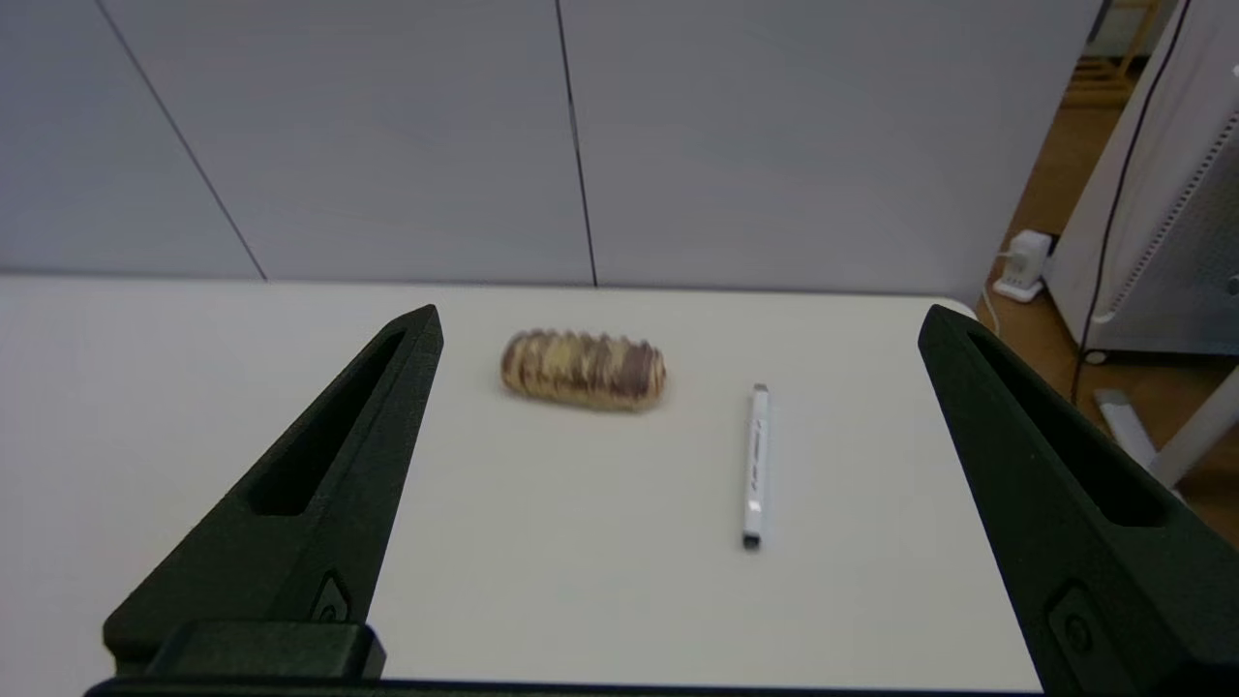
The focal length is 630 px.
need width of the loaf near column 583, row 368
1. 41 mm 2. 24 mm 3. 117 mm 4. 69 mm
4
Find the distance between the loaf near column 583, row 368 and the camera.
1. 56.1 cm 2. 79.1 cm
1
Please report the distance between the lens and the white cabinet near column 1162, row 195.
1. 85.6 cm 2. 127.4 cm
2
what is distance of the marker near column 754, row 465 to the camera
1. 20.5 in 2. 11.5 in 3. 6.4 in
1
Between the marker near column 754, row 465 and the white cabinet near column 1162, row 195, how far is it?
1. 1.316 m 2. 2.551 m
1
